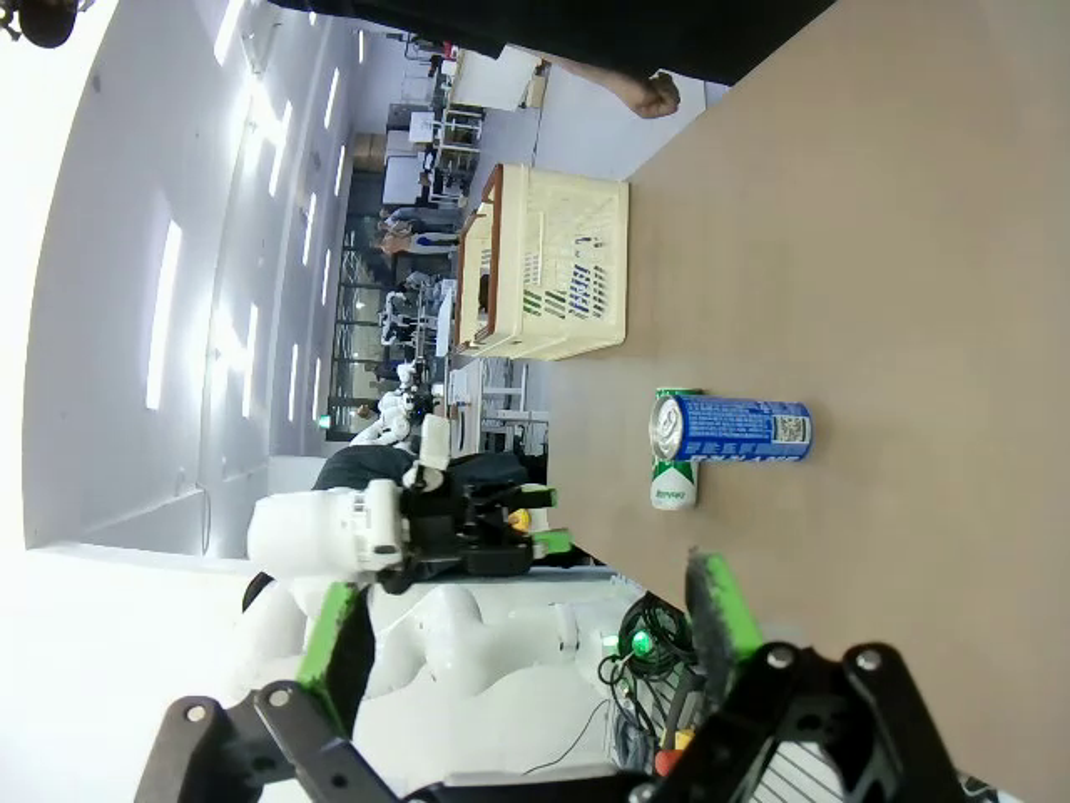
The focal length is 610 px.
How wide is the blue can, so I know how far to open the claw in cm? -> around 4.9 cm
